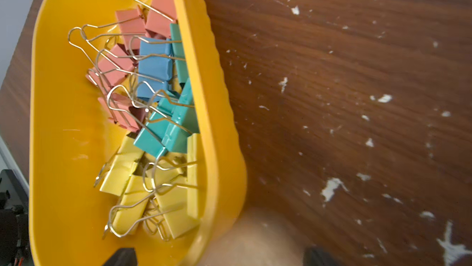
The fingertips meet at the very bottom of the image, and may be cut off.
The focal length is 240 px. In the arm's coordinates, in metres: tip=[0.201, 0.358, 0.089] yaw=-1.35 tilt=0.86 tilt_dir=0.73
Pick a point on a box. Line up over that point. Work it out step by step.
Box: at (65, 132)
Going straight down, the gripper lands at: (265, 236)
Offset right in the picture ≈ -0.172 m
Offset up in the picture ≈ 0.075 m
Picture right, in the arm's axes = (cos(yaw), sin(yaw)) = (cos(-1.35), sin(-1.35)) = (0.219, -0.976)
Picture up, in the arm's axes = (-sin(yaw), cos(yaw)) = (0.976, 0.219)
Move = offset right * picture right + offset up * picture up = -0.172 * (0.219, -0.976) + 0.075 * (0.976, 0.219) = (0.036, 0.184) m
New position = tip + move = (0.201, 0.358) + (0.036, 0.184) = (0.237, 0.542) m
Distance to move = sqrt(0.036^2 + 0.184^2) = 0.187 m
Lined up before moving (within 0.02 m)? 0.187 >= 0.02, so no
